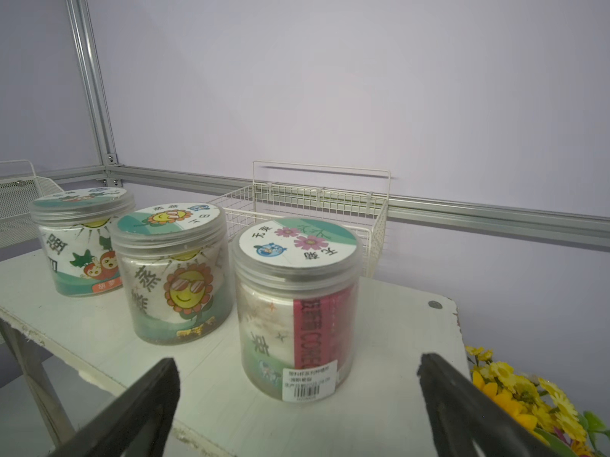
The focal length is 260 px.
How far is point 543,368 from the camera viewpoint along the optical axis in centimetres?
43.0

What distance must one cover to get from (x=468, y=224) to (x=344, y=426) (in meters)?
0.35

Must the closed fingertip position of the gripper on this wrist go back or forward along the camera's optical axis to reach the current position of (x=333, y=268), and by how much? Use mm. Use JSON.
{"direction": "forward", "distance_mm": 40}

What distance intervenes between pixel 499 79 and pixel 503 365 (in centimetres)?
32.8

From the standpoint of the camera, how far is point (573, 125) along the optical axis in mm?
329

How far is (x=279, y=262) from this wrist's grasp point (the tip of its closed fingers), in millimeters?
54

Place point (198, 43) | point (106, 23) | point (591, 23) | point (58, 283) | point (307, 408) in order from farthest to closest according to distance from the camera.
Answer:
point (106, 23) → point (198, 43) → point (591, 23) → point (58, 283) → point (307, 408)

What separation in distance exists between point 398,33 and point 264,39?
225 mm

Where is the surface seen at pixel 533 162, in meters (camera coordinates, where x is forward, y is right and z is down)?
(0.356, 0.310, -0.085)

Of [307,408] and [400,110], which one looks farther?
[400,110]

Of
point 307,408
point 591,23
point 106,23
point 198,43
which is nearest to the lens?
point 307,408

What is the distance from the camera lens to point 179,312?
192 mm

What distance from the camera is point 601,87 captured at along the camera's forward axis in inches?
12.22

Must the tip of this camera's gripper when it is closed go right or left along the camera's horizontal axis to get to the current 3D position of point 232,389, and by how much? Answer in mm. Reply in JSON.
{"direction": "left", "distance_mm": 45}

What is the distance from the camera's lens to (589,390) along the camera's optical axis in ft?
1.36

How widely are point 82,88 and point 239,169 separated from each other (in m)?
0.48

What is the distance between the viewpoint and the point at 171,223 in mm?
190

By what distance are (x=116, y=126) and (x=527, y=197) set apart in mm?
899

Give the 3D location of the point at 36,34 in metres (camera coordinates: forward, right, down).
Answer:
(0.541, -0.597, -0.401)

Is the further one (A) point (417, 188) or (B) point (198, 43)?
(B) point (198, 43)

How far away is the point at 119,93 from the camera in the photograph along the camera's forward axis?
2.057ft

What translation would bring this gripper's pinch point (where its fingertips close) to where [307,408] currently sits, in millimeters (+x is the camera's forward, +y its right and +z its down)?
(63, 3, 53)

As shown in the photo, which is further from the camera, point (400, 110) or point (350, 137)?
point (350, 137)

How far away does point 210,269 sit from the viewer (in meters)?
0.20

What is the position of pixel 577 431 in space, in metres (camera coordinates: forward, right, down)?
(0.241, 0.243, 0.169)

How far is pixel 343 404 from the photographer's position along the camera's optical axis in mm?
162

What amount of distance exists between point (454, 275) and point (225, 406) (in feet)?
1.37
